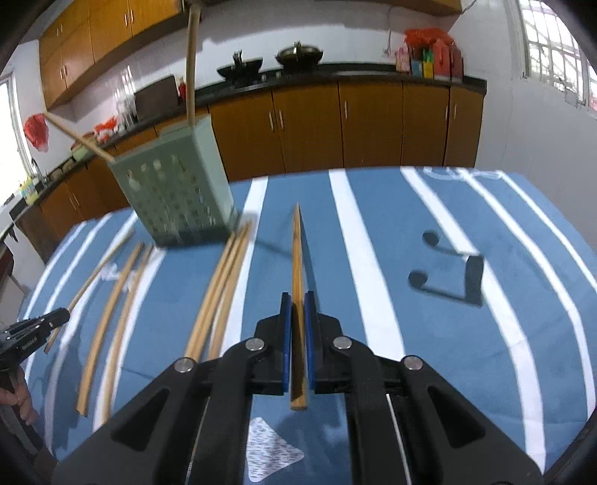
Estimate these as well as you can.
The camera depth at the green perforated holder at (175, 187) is 8.7 inches.
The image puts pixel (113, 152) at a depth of 44.2 inches.
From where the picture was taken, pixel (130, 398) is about 5.1 inches away.
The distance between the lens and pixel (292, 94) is 42.9 inches.
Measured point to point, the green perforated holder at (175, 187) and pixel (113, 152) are 61.9 inches apart.
